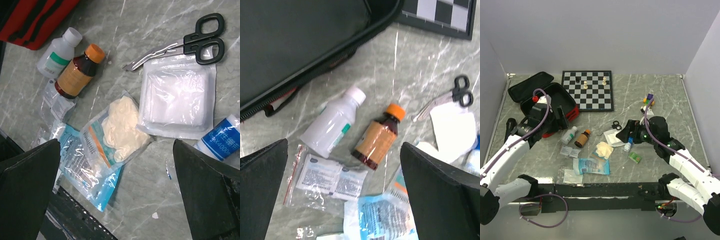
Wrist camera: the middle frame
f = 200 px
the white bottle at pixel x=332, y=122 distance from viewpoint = 24.5 cm
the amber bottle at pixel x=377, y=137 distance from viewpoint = 27.5 cm
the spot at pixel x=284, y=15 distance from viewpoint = 23.0 cm
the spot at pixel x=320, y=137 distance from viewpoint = 24.0 cm
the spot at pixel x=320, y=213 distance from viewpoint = 29.4 cm
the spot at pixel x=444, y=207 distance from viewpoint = 8.0 cm
